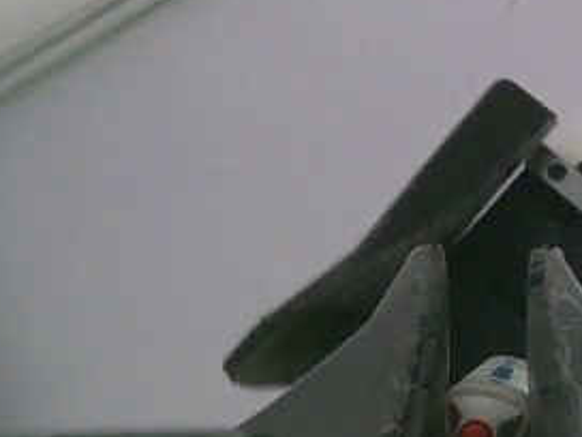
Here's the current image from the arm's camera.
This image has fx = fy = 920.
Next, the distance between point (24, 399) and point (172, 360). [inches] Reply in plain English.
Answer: Taking depth into account, point (24, 399) and point (172, 360) are 5.1 inches apart.
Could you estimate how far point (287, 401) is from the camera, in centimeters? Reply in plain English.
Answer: Point (287, 401) sits 9.1 centimeters from the camera.
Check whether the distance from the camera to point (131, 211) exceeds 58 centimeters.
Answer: Yep
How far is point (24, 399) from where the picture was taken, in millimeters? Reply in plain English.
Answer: Along the camera's viewing axis, point (24, 399) is 854 millimeters out.
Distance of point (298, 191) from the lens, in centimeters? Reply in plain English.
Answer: Point (298, 191) appears at a camera distance of 81.3 centimeters.
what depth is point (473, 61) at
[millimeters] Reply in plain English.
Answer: The range from the camera to point (473, 61) is 784 millimeters.
